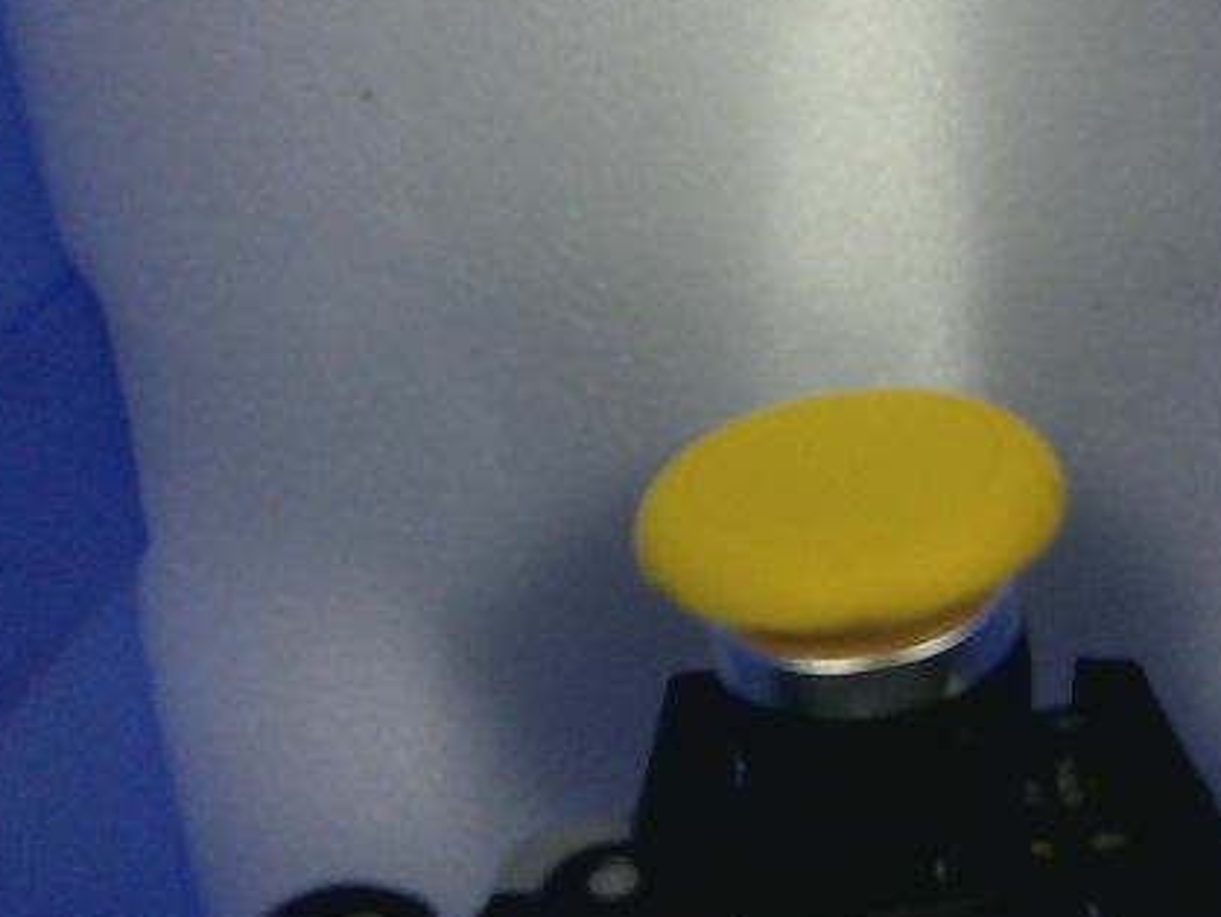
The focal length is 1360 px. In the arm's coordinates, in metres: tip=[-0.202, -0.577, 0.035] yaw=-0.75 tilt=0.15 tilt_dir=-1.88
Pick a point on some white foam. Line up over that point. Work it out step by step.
White foam: at (606, 10)
Where the gripper would land: (895, 715)
Gap right in the picture ≈ -0.031 m
Gap up in the picture ≈ 0.086 m
Picture right, in the arm's axes = (cos(yaw), sin(yaw)) = (cos(-0.75), sin(-0.75)) = (0.732, -0.682)
Picture up, in the arm's axes = (-sin(yaw), cos(yaw)) = (0.682, 0.732)
Move = gap right × picture right + gap up × picture up = -0.031 × (0.732, -0.682) + 0.086 × (0.682, 0.732) = (0.036, 0.084) m
Goal = tip + move = (-0.202, -0.577) + (0.036, 0.084) = (-0.166, -0.493) m
Length of the move = √(0.036² + 0.084²) = 0.091 m
Lined up to begin with (within 0.02 m)? 0.091 ≥ 0.02, so no
